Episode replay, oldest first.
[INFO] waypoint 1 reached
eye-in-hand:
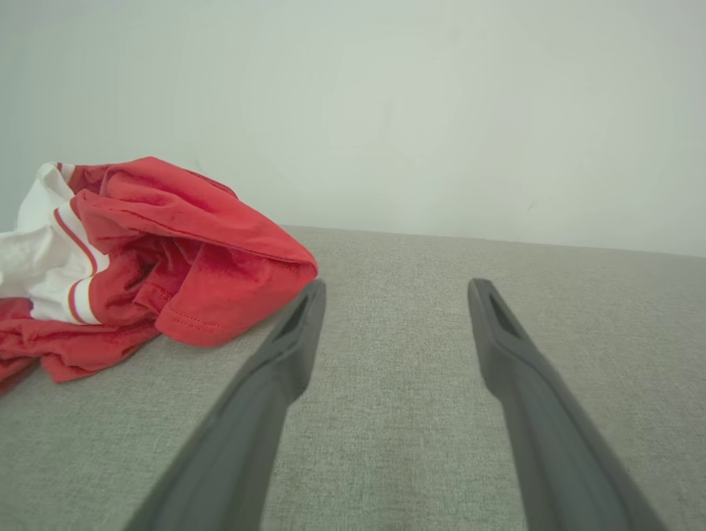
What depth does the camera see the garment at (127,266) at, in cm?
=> 26.7
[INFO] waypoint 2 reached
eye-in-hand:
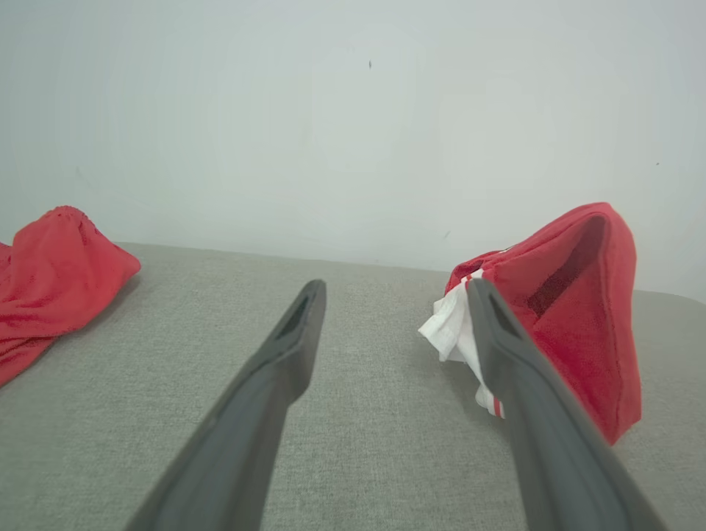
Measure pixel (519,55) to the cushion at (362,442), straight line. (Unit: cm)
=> 59.4
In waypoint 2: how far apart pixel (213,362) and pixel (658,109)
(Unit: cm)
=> 78.5
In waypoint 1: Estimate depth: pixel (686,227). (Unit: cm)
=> 58.6
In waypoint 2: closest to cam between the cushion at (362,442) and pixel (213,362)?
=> cushion at (362,442)
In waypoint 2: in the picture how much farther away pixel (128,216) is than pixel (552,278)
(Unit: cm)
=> 38.5
